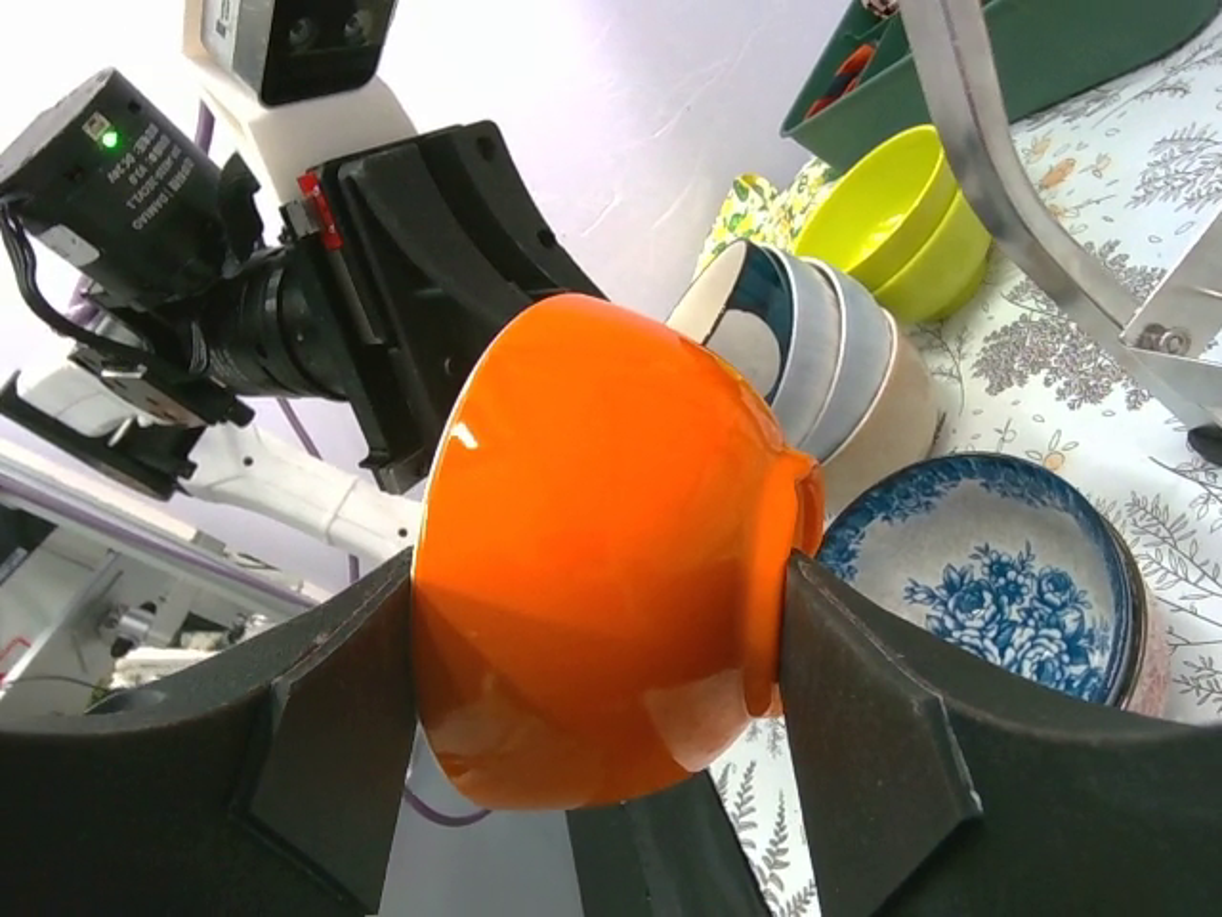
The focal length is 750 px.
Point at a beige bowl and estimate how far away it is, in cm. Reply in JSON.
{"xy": [892, 438], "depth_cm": 35.8}
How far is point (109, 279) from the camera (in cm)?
23.9
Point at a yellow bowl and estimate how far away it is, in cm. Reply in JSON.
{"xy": [888, 201], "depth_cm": 46.0}
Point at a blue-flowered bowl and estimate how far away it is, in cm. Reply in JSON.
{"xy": [978, 545], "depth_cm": 27.7}
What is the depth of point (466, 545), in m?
0.12
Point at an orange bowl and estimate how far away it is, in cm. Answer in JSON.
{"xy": [621, 501], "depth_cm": 12.8}
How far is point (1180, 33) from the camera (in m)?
0.38
